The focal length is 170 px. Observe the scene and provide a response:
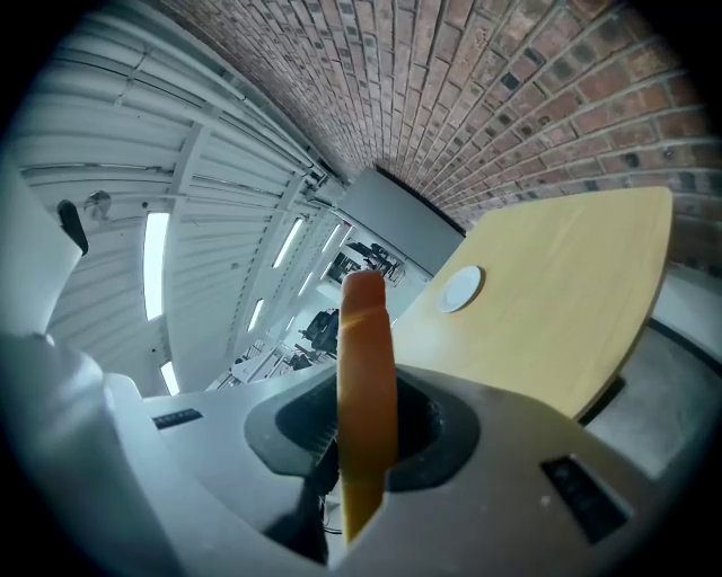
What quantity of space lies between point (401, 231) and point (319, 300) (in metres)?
4.06

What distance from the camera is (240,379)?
4098mm

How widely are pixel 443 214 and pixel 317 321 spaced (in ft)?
6.05

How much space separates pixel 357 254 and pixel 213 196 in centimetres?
390.2

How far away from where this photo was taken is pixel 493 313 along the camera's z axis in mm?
289

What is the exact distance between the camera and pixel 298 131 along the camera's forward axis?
5.476ft

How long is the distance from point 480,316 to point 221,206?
9.389 feet

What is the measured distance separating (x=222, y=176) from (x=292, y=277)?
350.5cm

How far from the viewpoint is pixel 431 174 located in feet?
3.17

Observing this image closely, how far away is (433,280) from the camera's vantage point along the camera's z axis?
0.67 meters

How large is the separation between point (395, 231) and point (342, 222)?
11.982 ft

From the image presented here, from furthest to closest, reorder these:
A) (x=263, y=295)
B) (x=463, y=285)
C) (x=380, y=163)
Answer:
(x=263, y=295)
(x=380, y=163)
(x=463, y=285)

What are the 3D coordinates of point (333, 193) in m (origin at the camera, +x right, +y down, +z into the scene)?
(-0.741, -2.339, 4.062)

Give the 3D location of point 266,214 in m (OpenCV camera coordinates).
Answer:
(-1.802, -1.311, 2.854)

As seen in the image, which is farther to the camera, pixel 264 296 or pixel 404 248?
pixel 264 296

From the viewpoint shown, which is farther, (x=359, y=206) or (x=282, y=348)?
(x=282, y=348)

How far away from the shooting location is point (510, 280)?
0.955 feet

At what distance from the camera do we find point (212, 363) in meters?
3.49

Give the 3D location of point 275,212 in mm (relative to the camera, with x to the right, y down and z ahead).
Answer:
(-1674, -1389, 2965)

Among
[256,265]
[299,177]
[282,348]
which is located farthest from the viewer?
[282,348]

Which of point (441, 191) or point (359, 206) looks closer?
point (441, 191)

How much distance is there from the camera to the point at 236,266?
290.8 centimetres

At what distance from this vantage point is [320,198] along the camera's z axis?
3.82m
